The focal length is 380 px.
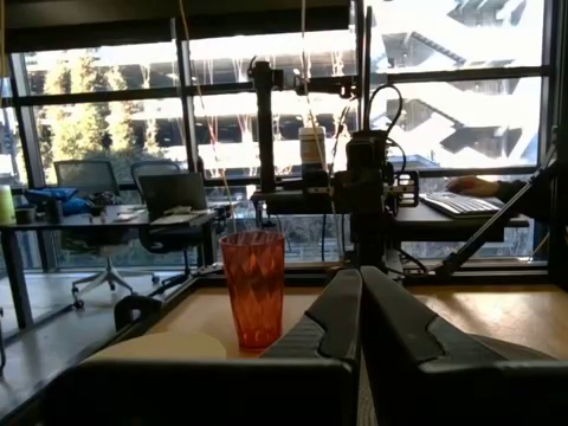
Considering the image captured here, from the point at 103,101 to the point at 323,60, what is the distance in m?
1.95

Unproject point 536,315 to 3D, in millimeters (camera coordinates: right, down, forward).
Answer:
(395, 160, 554)

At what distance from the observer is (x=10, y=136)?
3621 mm

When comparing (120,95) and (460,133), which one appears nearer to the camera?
(460,133)

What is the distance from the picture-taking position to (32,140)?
3.69m

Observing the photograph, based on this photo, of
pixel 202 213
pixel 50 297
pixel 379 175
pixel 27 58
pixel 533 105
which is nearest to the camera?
pixel 379 175

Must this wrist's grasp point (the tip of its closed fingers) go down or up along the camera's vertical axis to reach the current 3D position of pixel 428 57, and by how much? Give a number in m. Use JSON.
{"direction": "up", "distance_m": 1.233}

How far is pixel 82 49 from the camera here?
3464mm

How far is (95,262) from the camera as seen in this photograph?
11.849 ft

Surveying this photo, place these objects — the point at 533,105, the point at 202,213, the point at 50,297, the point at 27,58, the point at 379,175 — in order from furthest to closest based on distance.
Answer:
the point at 27,58 > the point at 50,297 > the point at 533,105 > the point at 202,213 > the point at 379,175

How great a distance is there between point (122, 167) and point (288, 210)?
2880 millimetres

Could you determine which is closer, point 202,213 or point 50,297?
point 202,213

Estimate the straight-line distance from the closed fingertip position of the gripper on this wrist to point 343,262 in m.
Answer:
0.76

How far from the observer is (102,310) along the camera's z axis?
291.7cm

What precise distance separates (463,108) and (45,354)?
328.6 centimetres

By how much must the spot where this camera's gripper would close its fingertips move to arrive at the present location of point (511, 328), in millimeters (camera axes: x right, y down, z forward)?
(312, 149, 417)

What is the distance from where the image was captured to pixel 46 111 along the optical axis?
11.936 ft

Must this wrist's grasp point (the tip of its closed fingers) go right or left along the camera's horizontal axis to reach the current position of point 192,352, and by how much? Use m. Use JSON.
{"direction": "left", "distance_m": 0.144}

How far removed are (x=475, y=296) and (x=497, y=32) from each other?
2.87 m

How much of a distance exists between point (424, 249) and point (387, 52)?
7.958 ft

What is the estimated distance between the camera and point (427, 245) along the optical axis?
988 mm

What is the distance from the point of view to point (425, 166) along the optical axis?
10.072 feet

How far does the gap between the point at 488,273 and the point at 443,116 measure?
2.61m

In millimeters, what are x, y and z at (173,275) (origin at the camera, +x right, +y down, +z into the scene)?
(-921, 528, 3361)

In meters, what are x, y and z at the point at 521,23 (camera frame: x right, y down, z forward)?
(1.773, -1.422, 2.675)

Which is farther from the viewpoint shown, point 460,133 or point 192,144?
point 192,144

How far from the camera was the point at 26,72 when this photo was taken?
362.0cm
